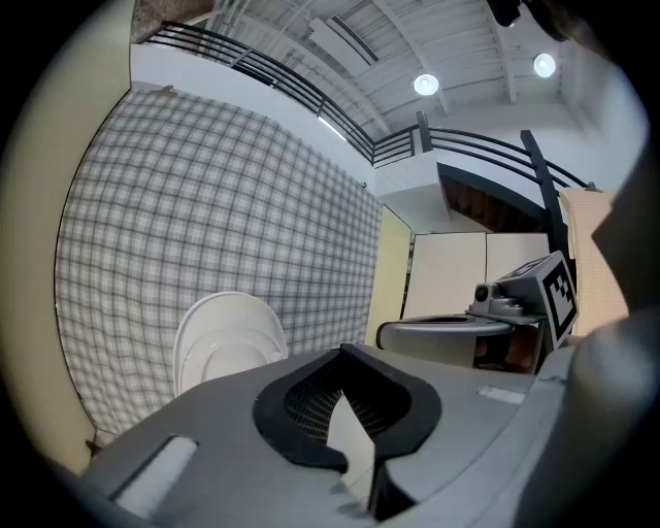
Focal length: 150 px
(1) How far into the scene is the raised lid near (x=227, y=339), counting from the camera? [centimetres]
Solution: About 36.0 cm
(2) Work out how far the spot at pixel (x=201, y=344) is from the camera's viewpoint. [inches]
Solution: About 12.4 in
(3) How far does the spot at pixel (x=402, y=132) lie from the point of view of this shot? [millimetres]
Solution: About 2111 mm
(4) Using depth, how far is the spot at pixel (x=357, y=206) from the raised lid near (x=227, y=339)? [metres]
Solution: About 1.063 m
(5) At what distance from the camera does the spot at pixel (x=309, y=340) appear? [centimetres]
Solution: About 84.3 cm
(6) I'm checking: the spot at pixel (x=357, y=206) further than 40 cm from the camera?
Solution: Yes
